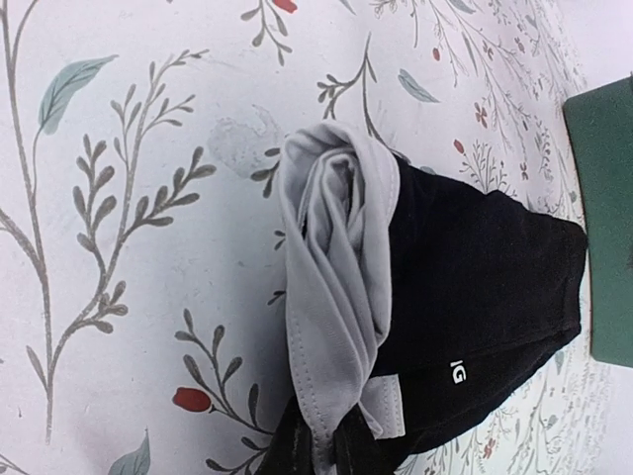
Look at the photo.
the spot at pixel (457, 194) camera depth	13 centimetres
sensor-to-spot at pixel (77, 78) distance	7 centimetres
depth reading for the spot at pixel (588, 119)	23 centimetres
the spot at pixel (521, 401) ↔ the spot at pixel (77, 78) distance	27 centimetres
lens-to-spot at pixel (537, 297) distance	14 centimetres
